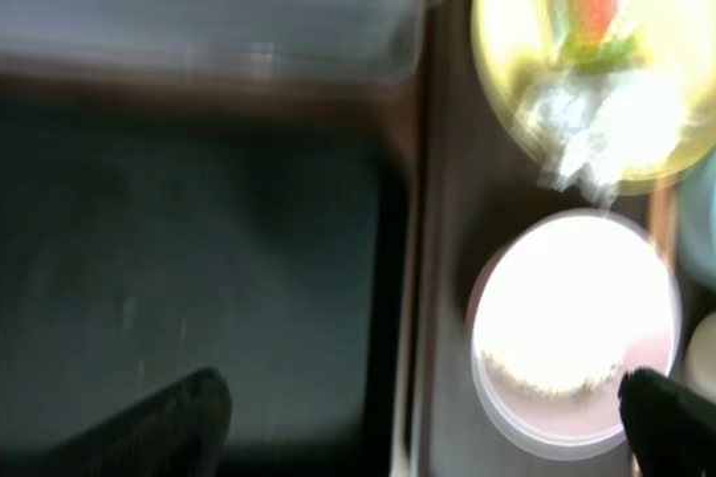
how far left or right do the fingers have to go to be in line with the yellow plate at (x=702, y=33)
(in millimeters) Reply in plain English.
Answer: Lining my fingers up with the yellow plate at (x=702, y=33) takes a sideways move of 184 mm right.
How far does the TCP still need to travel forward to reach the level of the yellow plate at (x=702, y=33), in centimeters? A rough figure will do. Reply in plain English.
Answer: Moving straight along its axis, the tool tip reaches the level of the yellow plate at (x=702, y=33) after 24 cm.
